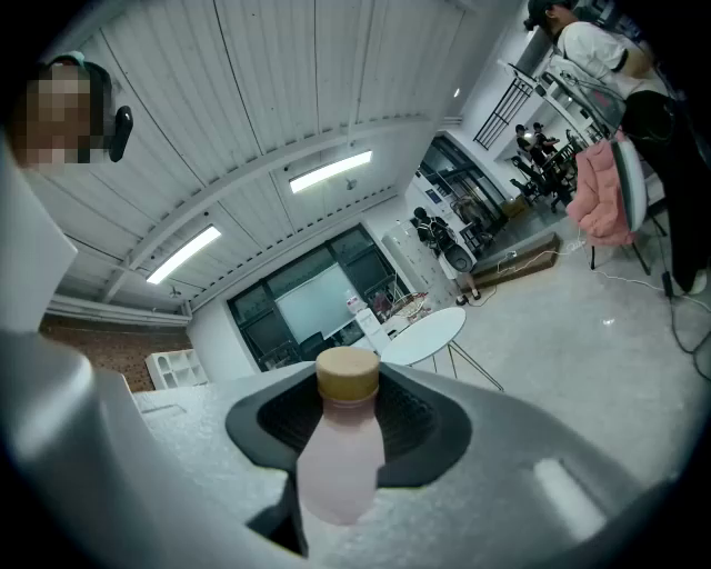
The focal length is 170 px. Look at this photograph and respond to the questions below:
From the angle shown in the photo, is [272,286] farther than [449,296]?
Yes

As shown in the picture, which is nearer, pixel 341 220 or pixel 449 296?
pixel 449 296

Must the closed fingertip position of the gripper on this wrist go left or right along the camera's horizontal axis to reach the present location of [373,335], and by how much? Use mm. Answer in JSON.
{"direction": "right", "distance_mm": 384}

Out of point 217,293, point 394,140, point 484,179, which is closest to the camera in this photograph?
point 394,140

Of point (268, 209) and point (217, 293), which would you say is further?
point (217, 293)

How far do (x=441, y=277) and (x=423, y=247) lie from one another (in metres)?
0.688

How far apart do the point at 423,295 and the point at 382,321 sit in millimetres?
1055

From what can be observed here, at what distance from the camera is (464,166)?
16.709 ft

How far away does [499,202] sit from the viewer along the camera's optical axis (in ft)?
16.029

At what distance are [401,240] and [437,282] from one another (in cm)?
106.9

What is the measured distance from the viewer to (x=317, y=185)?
254.3cm

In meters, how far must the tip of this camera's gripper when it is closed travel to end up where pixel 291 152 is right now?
2.202

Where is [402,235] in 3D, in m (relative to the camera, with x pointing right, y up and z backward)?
(1.000, 0.897, -3.202)

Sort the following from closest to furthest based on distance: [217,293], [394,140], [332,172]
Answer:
[332,172]
[394,140]
[217,293]

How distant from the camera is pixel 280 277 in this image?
12.206 ft

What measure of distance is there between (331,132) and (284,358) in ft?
13.165

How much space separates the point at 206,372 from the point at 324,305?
3.068 meters

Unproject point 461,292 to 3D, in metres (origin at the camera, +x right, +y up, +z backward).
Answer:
(2.163, -0.251, -2.986)

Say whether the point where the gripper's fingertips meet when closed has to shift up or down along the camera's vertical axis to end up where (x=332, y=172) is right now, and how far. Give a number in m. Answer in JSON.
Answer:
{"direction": "up", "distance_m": 1.472}

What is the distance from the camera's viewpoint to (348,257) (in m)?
3.908

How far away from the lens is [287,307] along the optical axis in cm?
353.6

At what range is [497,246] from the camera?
344.3 cm

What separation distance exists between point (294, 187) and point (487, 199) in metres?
6.710

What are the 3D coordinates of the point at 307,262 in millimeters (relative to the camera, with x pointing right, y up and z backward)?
(-1054, 406, -3842)

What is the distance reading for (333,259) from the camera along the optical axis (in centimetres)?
390.4

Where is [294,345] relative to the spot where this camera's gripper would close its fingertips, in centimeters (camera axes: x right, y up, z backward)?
(-120.3, -131.8, -321.7)

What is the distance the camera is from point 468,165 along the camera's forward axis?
5122 millimetres
